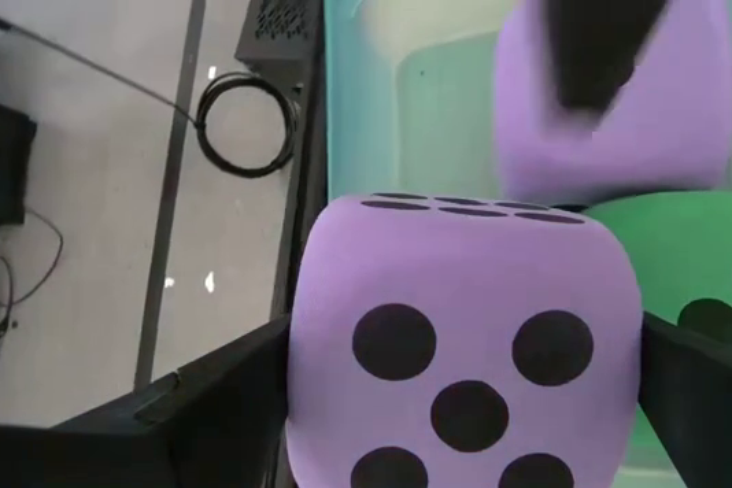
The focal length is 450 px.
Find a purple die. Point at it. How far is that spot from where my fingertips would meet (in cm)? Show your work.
Where the fingertips would meet: at (461, 328), depth ≈ 11.0 cm
Purple die: at (466, 315), depth ≈ 8.8 cm
Forward = object depth − fingertip depth = 8.8 − 11.0 = -2.2 cm
Right of the fingertips ≈ -0.1 cm
Down from the fingertips ≈ -0.6 cm
Distance = √(forward² + right² + down²) = √((-2.2)² + (-0.1)² + (-0.6)²) = 2.3 cm
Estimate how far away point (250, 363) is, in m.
0.081
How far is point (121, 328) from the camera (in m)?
1.422
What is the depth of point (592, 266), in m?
0.091
